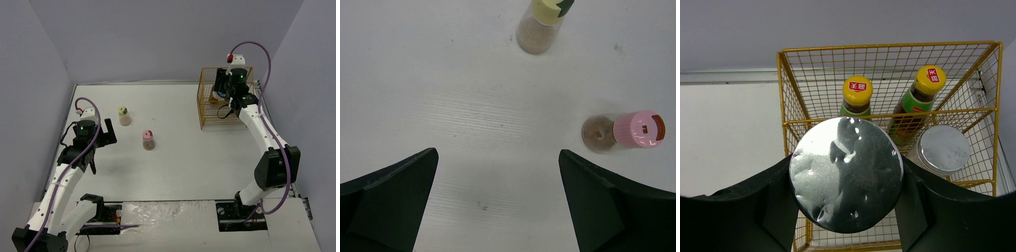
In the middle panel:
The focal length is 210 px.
- How much do the fingers need to go left or right to get in line with the yellow-green-capped bottle at (542,22)? Roughly is fine.
- Right by 52 mm.
- Project the fingertip-to-yellow-green-capped bottle at (542,22) vector onto the approach axis: how long is it? Roughly is fine.
- 196 mm.
- Is the pink-capped bottle at (632,130) less than 80 mm away from the gripper tips or not? Yes or no?
- No.
